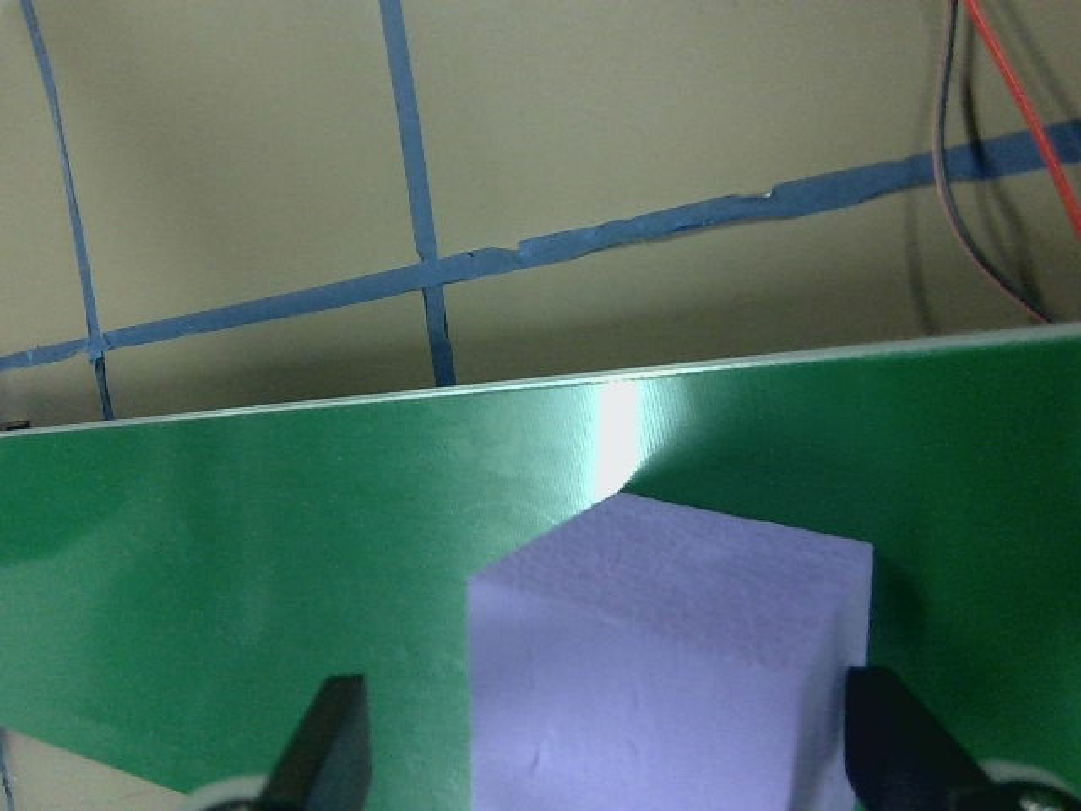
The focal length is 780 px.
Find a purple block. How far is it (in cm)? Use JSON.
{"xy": [676, 661], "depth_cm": 12.6}
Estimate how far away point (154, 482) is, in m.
0.293
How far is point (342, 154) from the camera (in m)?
0.310
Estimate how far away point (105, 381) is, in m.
0.428
